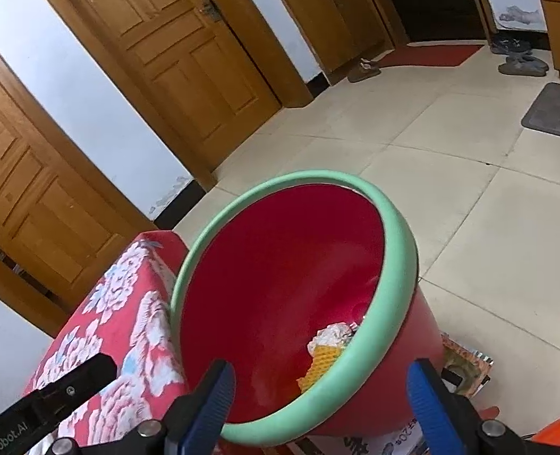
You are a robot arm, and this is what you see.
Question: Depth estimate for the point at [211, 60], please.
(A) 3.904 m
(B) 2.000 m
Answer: (B) 2.000 m

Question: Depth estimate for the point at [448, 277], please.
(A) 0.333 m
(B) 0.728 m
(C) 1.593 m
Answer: (B) 0.728 m

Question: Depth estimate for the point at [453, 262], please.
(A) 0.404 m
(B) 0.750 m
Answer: (B) 0.750 m

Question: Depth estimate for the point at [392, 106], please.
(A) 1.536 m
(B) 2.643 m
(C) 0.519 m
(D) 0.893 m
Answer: (A) 1.536 m

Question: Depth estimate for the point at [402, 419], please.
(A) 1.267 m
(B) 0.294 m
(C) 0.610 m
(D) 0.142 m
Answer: (B) 0.294 m

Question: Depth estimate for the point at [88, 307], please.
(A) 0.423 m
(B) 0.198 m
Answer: (A) 0.423 m

